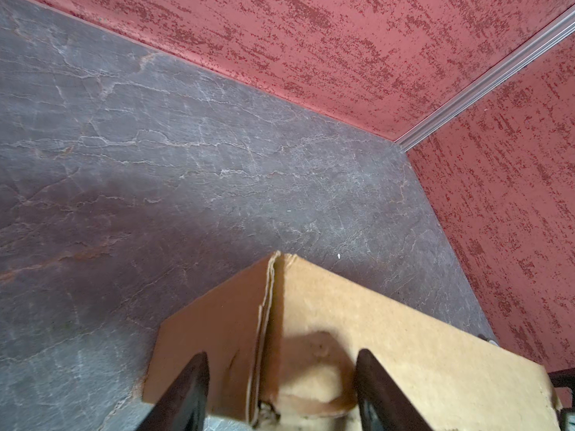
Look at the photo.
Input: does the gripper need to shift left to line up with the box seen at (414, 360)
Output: No
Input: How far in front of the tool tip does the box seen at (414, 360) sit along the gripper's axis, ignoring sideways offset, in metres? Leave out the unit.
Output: 0.018
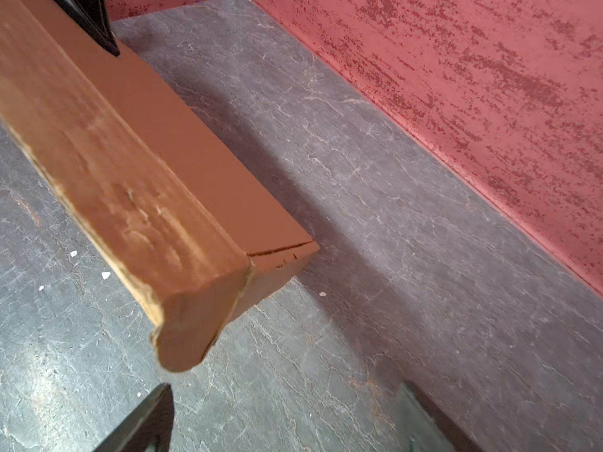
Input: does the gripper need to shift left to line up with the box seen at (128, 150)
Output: Yes
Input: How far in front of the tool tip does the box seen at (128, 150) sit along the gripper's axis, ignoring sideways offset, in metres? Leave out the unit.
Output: 0.047
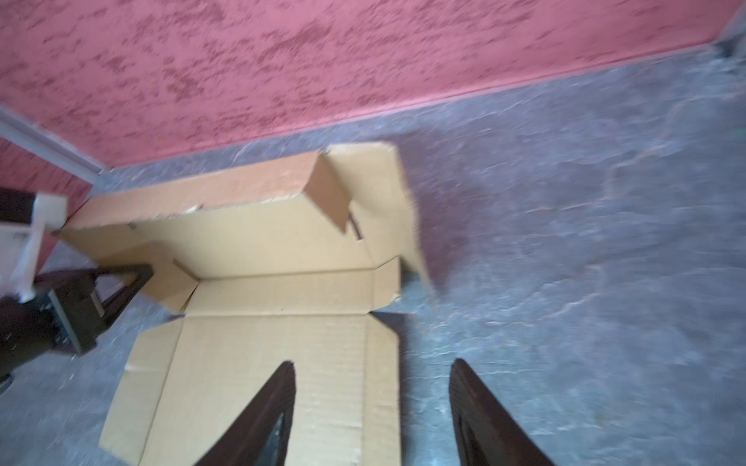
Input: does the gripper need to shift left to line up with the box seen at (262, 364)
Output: Yes
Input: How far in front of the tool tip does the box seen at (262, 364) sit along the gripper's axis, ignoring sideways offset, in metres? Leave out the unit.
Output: 0.142
